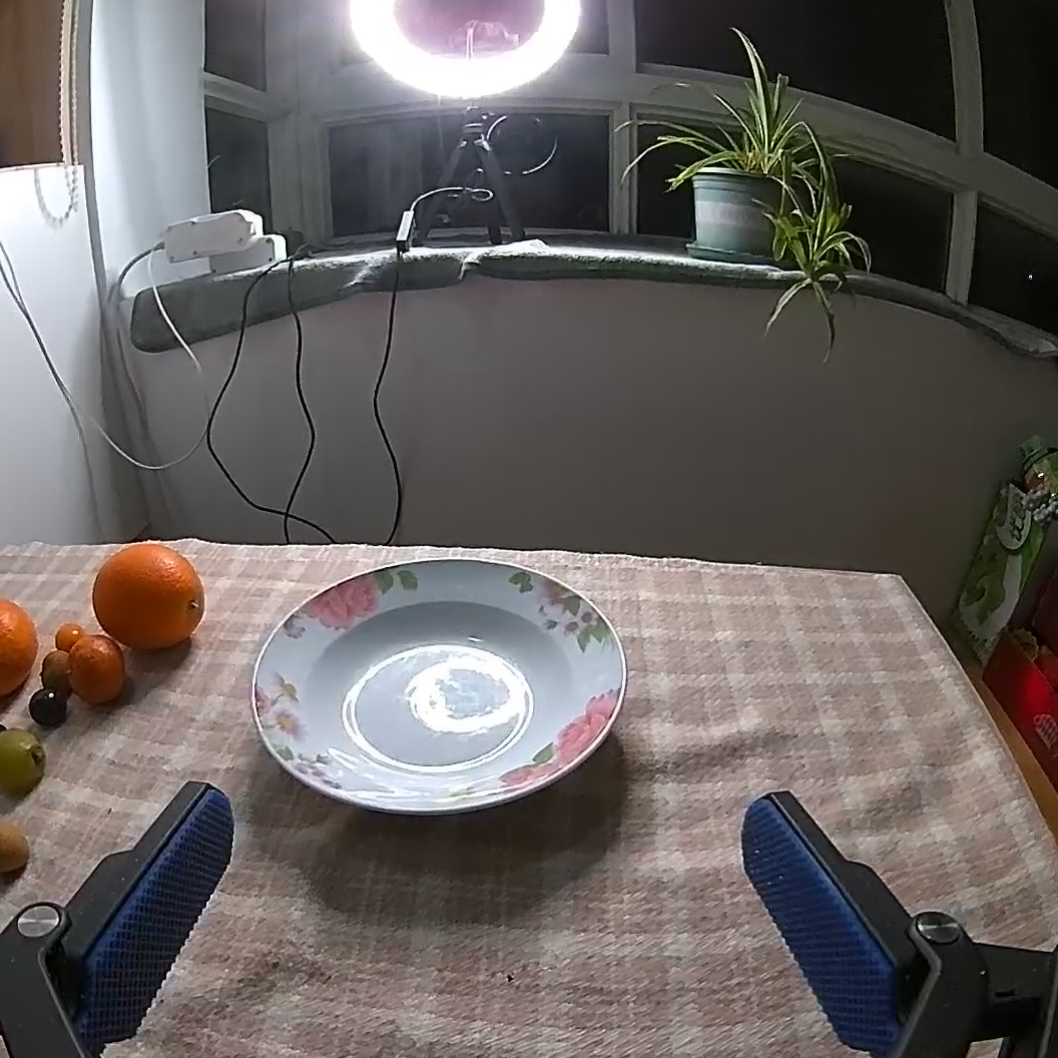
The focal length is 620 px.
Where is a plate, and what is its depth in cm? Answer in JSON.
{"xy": [431, 686], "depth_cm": 31.7}
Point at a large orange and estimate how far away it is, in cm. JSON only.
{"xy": [147, 596], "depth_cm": 32.6}
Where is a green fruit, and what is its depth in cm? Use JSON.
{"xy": [14, 754], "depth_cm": 25.2}
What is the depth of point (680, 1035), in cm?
17.1
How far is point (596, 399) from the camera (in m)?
0.637
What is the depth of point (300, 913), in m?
0.216
